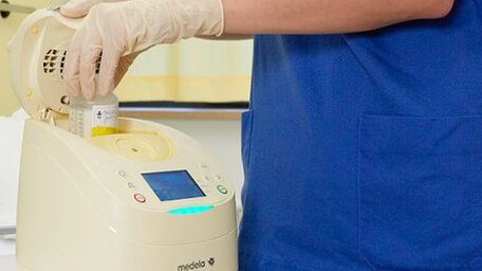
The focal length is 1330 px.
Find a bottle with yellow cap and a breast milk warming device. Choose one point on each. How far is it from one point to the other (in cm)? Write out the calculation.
Bottle with yellow cap: pixel (94, 115), depth: about 150.8 cm
Breast milk warming device: pixel (112, 199), depth: about 141.3 cm
Offset across the image: about 9.4 cm
Depth offset = 150.8 - 141.3 = 9.5 cm
Straight-line distance = sqrt(offset across the image^2 + depth offset^2) = sqrt(9.4^2 + 9.5^2) = 13.4 cm
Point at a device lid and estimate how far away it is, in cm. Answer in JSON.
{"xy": [41, 61], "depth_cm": 154.6}
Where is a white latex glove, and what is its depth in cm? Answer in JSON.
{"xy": [136, 33], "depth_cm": 150.8}
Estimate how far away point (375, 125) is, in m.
1.543
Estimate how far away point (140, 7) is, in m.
1.519
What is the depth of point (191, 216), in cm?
145.7
